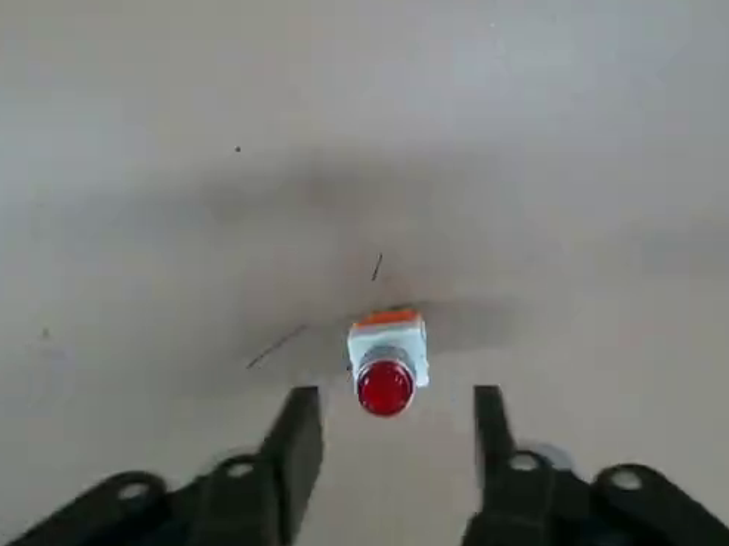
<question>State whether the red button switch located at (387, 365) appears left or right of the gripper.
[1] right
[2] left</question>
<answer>[2]</answer>
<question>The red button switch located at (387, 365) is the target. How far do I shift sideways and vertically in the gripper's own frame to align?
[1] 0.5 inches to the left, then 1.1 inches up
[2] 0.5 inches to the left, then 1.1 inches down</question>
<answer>[2]</answer>
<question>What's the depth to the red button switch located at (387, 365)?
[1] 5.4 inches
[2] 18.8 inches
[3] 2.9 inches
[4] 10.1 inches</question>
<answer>[4]</answer>
